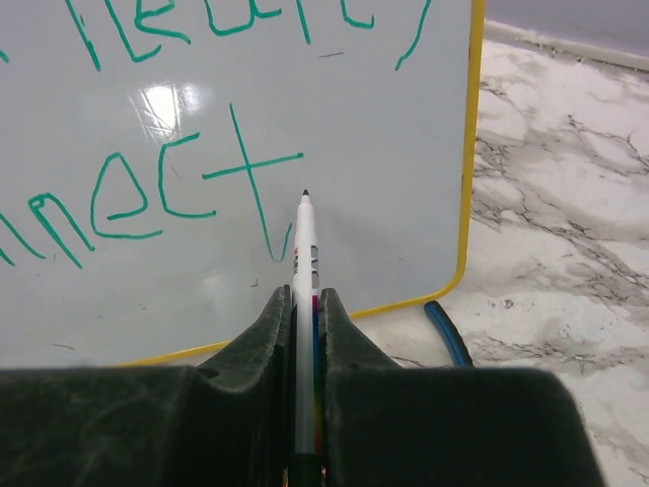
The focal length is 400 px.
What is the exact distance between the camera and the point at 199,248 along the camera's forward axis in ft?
0.743

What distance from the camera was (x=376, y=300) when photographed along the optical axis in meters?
0.276

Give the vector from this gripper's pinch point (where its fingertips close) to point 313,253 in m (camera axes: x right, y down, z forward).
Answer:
(0.000, -0.017, 0.012)

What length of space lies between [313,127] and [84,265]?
0.489ft

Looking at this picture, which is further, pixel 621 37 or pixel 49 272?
pixel 621 37

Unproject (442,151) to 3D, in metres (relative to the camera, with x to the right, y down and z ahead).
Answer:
(0.062, -0.051, 0.216)

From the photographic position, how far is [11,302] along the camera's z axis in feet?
0.748

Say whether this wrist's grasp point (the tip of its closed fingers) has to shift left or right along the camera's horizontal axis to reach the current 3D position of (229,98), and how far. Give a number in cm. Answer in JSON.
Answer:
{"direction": "left", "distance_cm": 3.9}

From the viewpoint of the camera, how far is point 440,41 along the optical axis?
182mm

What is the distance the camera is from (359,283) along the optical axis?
264 mm

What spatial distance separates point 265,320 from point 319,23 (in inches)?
5.12

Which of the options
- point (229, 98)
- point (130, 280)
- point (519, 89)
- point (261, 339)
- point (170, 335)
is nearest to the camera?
point (261, 339)

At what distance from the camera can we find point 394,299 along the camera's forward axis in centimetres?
27.8

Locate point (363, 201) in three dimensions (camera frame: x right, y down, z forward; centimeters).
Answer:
(2.0, -2.6, 22.6)

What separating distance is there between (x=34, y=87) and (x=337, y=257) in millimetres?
170

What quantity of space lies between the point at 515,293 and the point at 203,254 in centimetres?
22.6

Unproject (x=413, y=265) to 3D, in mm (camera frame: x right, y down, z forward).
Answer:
(56, 12, 262)

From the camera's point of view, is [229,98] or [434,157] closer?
[229,98]

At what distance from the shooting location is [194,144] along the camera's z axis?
0.191 m

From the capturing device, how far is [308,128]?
196 millimetres

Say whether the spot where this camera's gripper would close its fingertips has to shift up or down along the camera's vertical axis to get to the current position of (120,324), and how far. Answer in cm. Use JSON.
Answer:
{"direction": "down", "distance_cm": 3.0}

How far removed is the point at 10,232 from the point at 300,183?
5.97 inches

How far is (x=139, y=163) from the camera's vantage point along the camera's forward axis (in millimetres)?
192

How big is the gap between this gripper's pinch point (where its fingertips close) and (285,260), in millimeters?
95

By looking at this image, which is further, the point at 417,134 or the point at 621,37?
the point at 621,37

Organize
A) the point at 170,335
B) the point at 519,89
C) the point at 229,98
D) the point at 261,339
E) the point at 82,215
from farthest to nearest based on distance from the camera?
the point at 519,89, the point at 170,335, the point at 82,215, the point at 229,98, the point at 261,339

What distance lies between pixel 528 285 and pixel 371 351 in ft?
0.834
